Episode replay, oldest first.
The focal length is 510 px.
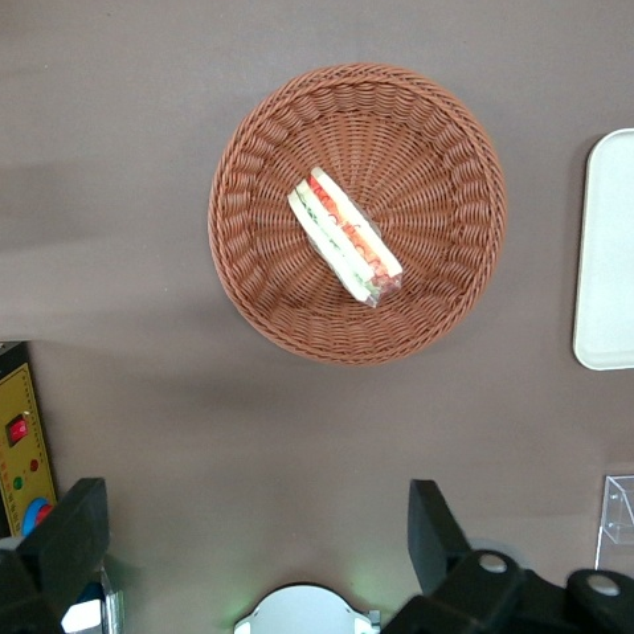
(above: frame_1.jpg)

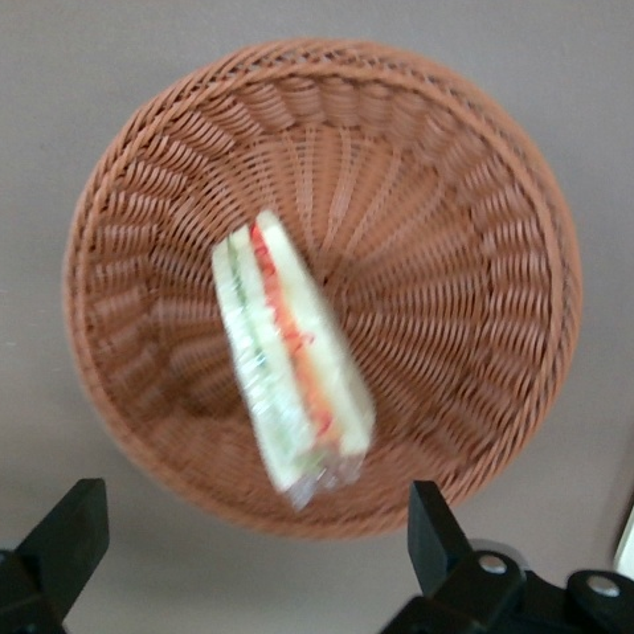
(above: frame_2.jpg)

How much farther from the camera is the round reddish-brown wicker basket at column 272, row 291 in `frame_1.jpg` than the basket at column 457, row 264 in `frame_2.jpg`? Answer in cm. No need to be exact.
24
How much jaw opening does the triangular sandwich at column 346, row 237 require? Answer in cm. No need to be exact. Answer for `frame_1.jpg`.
5
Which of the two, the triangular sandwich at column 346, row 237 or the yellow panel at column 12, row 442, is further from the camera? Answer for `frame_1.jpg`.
yellow panel
